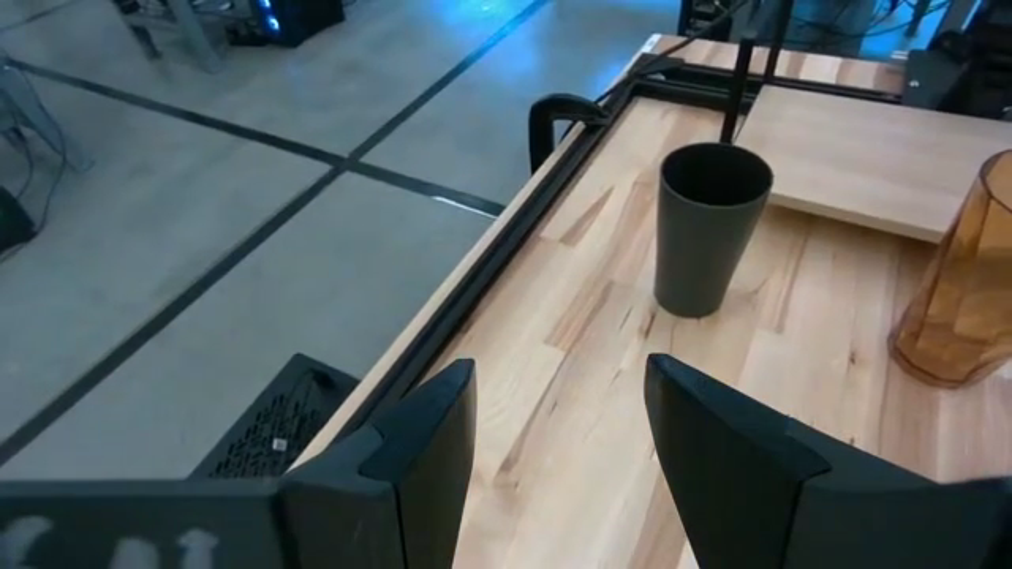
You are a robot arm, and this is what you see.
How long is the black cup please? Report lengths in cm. About 14.1 centimeters.
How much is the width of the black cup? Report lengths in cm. 6.7 centimeters or so.
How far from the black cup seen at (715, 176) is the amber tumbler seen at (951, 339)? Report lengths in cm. approx 19.6 centimeters
